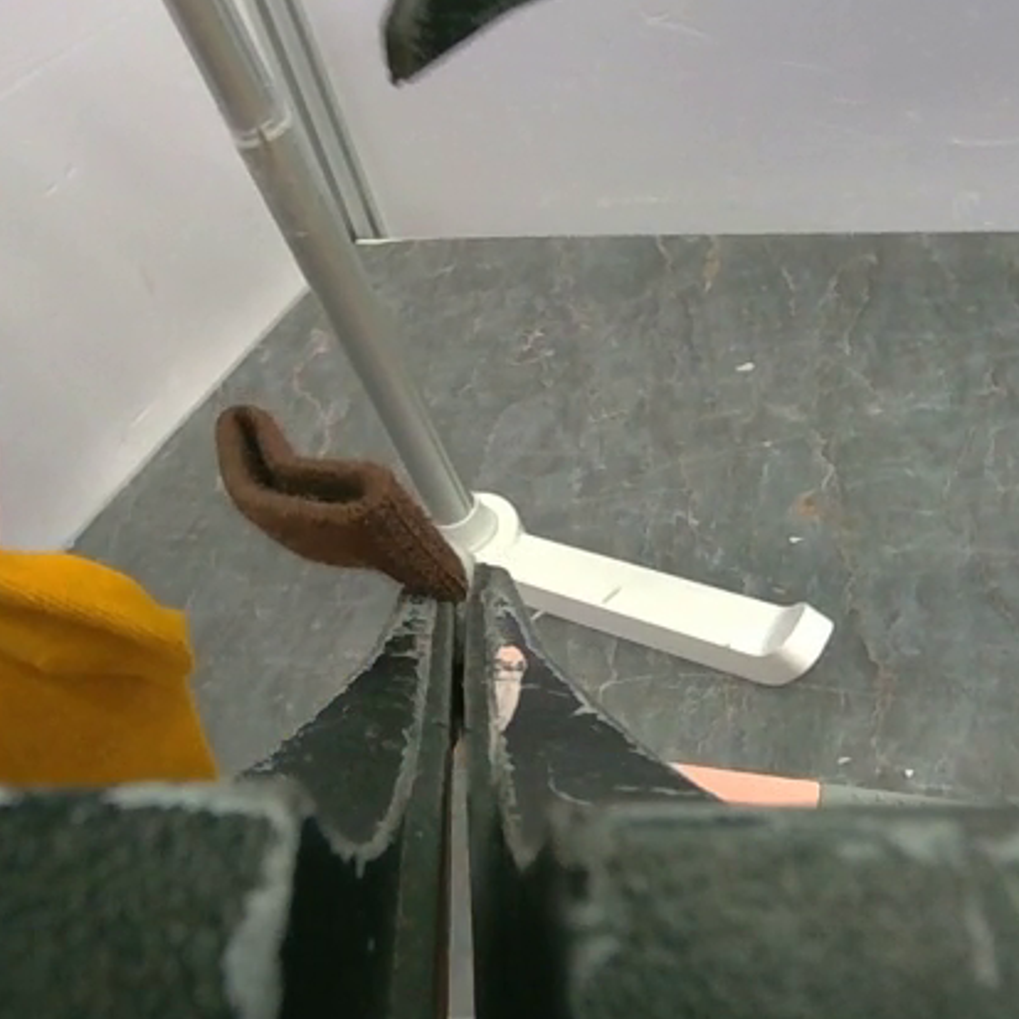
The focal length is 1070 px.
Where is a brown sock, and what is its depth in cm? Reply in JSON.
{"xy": [334, 507], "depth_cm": 13.1}
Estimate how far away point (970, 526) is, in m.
0.49
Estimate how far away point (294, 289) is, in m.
0.88
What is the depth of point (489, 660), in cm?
10.5
